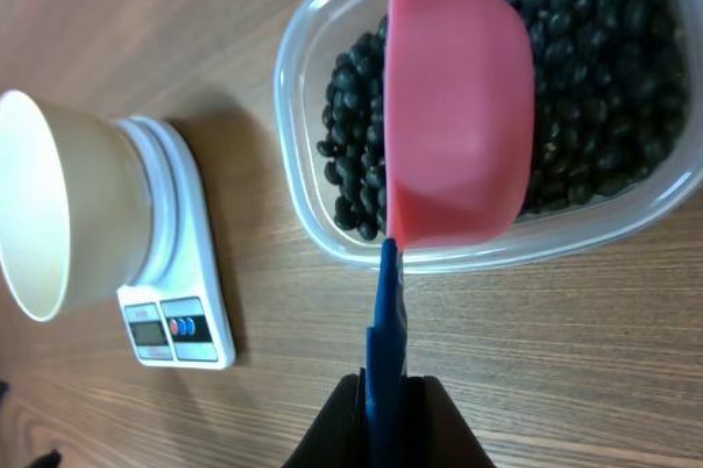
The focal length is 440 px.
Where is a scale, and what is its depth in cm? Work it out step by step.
Pixel: (172, 305)
Edge pixels: (135, 118), (184, 366)
Span in pixels = √((184 − 135)² + (366 − 118)²) = 253 px
Real span ≈ 21.1 cm
Depth = focal length × real span / span in pixels = 440 × 21.1 / 253 = 36.7 cm
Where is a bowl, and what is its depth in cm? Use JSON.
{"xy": [335, 14], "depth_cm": 17.9}
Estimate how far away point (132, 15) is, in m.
0.404
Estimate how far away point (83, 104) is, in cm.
48.4
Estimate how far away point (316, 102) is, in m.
0.200
